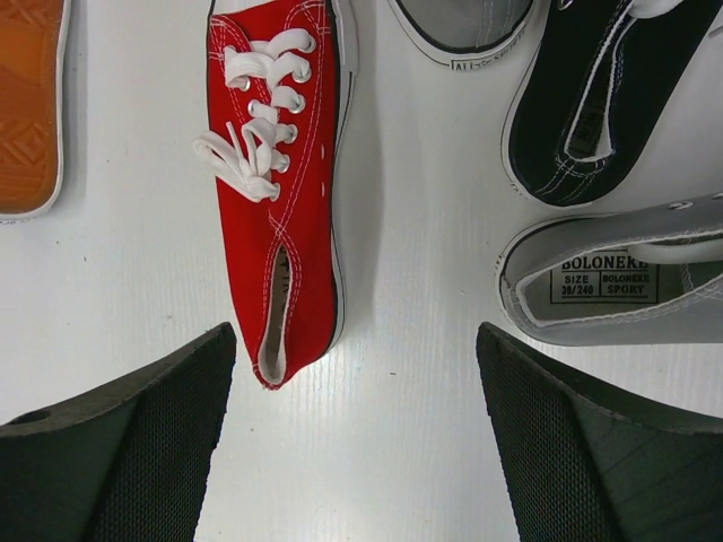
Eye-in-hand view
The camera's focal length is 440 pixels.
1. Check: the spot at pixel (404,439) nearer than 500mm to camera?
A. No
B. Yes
B.
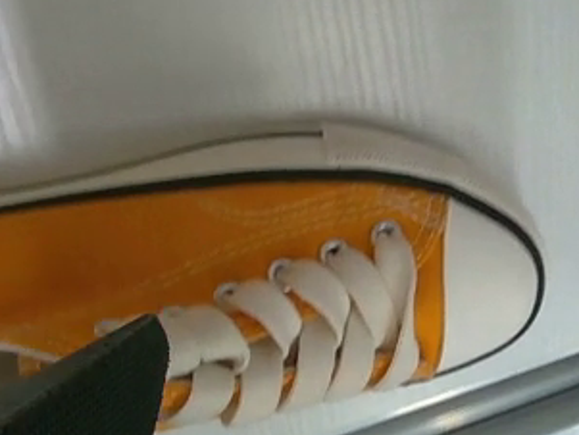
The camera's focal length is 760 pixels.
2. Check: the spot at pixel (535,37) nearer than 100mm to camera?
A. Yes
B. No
B.
